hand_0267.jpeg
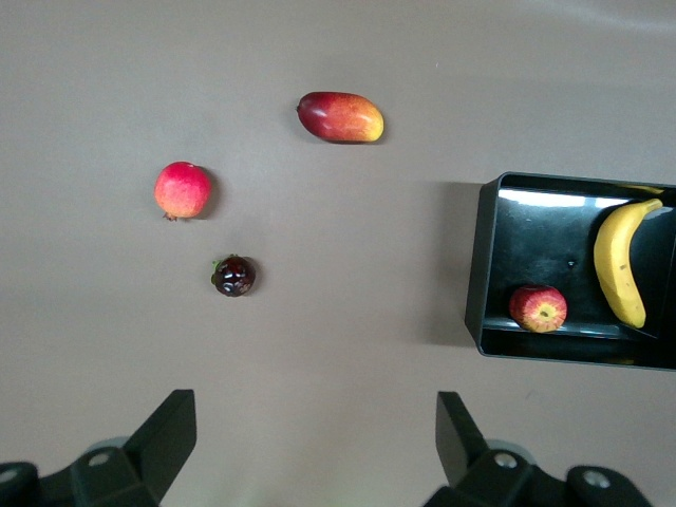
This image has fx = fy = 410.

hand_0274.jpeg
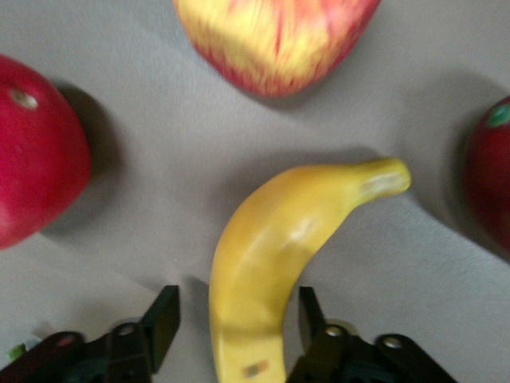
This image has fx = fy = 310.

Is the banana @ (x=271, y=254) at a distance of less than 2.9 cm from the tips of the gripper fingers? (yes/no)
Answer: No
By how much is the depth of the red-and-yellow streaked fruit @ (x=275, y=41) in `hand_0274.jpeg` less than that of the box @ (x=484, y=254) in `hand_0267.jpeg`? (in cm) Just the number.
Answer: 47
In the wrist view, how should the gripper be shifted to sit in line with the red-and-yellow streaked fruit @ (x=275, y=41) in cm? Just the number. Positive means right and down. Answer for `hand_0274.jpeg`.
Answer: [+2, -11]
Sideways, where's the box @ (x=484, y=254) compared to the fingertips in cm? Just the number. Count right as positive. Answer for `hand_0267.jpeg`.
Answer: +20
